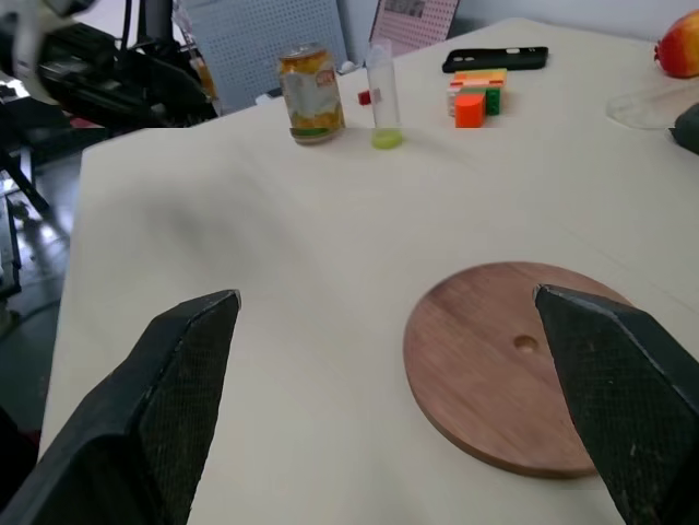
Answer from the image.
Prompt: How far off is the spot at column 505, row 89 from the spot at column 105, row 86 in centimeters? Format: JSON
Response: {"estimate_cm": 47.9}

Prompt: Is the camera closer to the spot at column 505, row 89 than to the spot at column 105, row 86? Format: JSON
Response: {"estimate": false}

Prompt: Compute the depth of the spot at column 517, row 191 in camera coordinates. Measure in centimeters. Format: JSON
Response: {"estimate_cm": 38.8}

